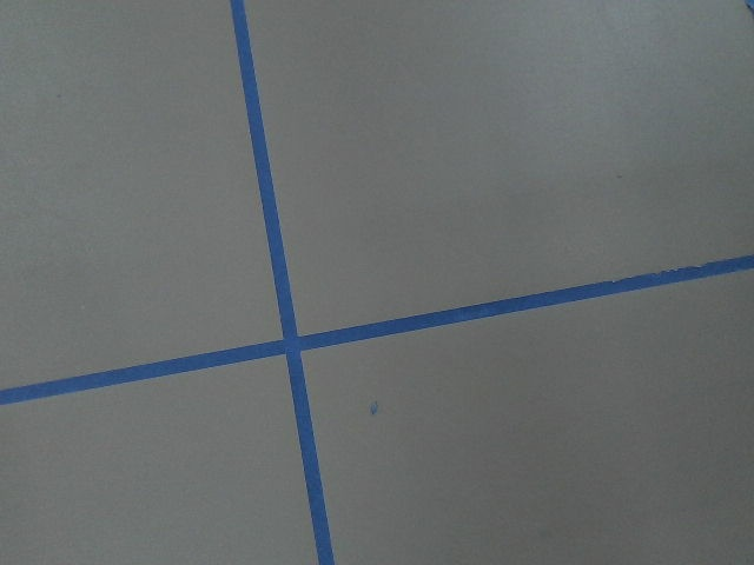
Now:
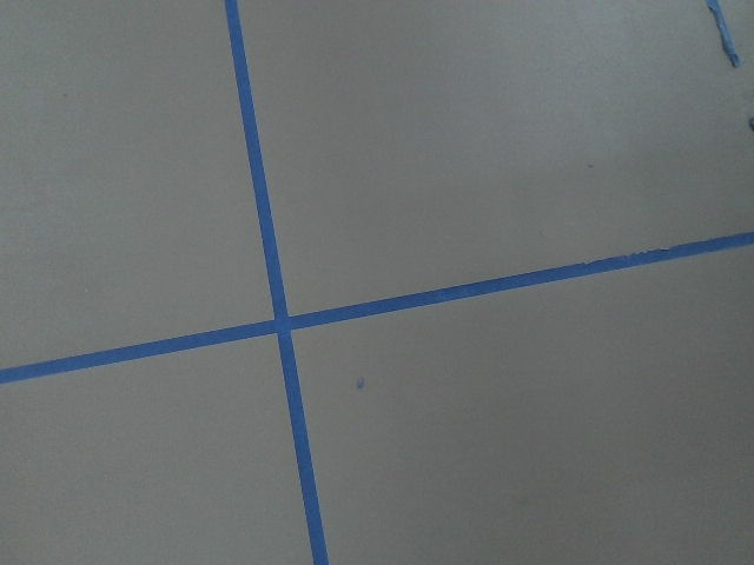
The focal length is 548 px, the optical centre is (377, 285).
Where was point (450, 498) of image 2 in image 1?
[468, 529]
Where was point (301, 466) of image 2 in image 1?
[311, 495]
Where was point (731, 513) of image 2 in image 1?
out of view
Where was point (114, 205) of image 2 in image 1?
[113, 216]
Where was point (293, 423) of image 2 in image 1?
[304, 449]
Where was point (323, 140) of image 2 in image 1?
[335, 147]
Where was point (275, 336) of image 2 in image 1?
[284, 357]
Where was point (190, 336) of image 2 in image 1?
[194, 356]
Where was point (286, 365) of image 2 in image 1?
[296, 388]
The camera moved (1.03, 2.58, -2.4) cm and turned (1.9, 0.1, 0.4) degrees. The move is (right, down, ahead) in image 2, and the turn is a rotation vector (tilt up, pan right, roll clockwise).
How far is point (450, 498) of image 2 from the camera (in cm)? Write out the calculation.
Same point in image 1: (468, 529)
Lens distortion: small
Without the rotation = (468, 529) rotated by (-1.9, -0.1, -0.4) degrees = (470, 550)
Disparity in y = 550 - 498 = 52 px
Pixels from centre = 550 - 285 = 265 px
Depth = (focal length * move down - pixels from centre * move ahead) / disparity = (548 * 2.58 - 265 * (-2.4)) / 52 = (1413.84 - (-636)) / 52 = 2049.84 / 52 = 39.4 cm
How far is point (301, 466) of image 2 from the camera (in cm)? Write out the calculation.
Same point in image 1: (311, 495)
Lens distortion: small
Without the rotation = (311, 495) rotated by (-1.9, -0.1, -0.4) degrees = (311, 517)
Disparity in y = 517 - 466 = 51 px
Pixels from centre = 517 - 285 = 232 px
Depth = (focal length * move down - pixels from centre * move ahead) / disparity = (548 * 2.58 - 232 * (-2.4)) / 51 = (1413.84 - (-556.8)) / 51 = 1970.64 / 51 = 38.6 cm
